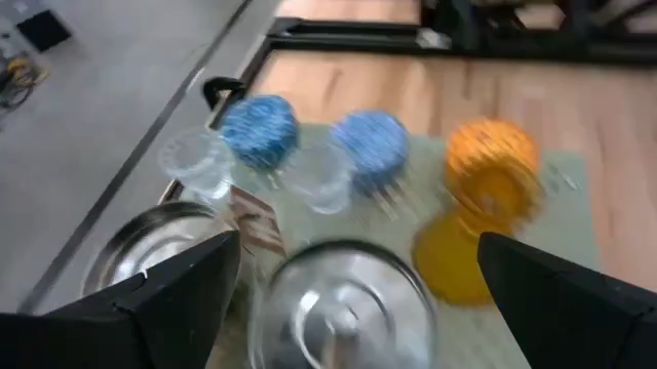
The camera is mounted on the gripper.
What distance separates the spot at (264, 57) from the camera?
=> 634mm
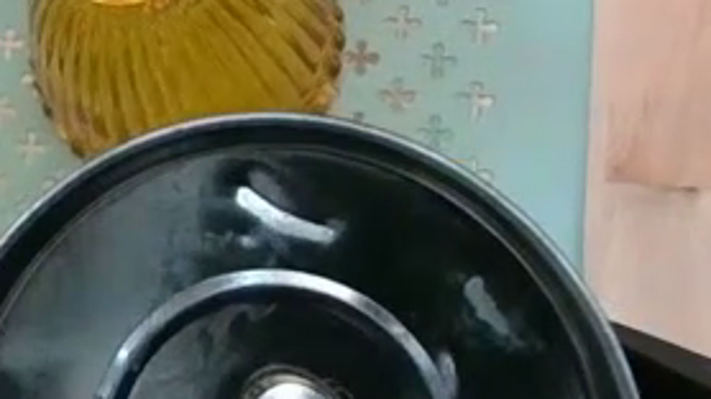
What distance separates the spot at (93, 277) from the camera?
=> 85mm
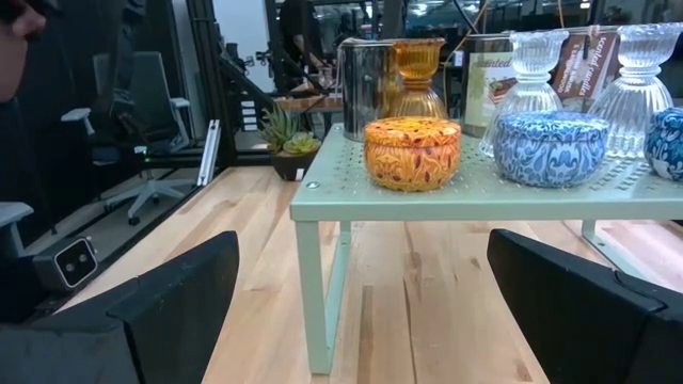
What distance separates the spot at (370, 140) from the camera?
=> 212mm
